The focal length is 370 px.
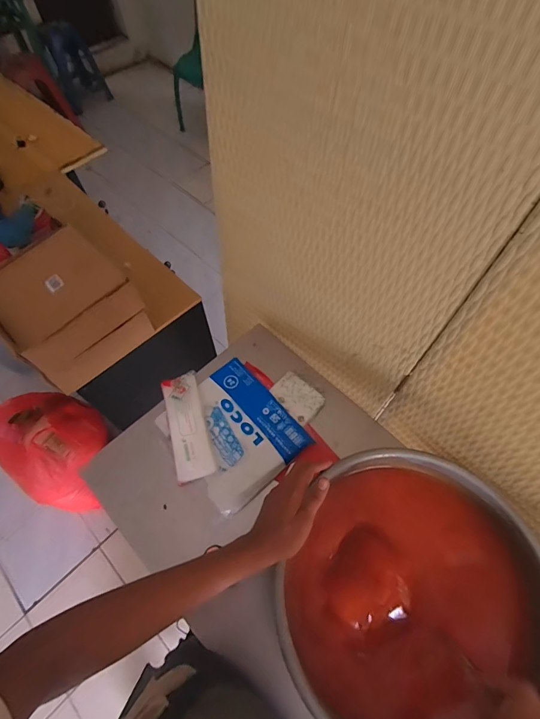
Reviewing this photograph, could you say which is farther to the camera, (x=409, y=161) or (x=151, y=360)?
(x=151, y=360)

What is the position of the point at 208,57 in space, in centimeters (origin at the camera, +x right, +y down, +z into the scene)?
(-9.2, -44.7, 54.1)

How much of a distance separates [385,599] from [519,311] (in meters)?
0.437

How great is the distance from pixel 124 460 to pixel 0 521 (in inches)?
43.77

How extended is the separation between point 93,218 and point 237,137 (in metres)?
0.780

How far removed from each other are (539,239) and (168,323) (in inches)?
31.91

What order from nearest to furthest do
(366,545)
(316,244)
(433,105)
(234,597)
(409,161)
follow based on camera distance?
(433,105)
(409,161)
(366,545)
(316,244)
(234,597)

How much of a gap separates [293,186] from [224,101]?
17.1cm

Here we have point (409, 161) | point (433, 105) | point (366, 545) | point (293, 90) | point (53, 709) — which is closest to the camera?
point (433, 105)

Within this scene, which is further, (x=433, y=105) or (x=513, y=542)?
(x=513, y=542)

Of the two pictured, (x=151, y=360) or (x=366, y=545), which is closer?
(x=366, y=545)

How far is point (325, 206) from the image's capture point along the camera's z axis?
55.7 centimetres

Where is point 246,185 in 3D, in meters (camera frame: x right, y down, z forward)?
(-0.042, -0.315, 0.662)

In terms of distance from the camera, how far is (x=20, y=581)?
51.18 inches

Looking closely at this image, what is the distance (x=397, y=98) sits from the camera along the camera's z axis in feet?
1.295

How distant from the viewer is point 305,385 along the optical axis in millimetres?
798

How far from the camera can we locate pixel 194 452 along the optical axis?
27.80 inches

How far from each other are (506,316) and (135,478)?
669 mm

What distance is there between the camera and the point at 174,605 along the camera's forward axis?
1.356 feet

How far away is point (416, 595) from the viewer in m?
0.534

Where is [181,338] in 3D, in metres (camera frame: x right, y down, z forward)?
(-0.252, -0.059, 1.036)

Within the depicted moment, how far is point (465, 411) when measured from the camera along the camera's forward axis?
607 millimetres

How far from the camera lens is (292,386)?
2.608ft
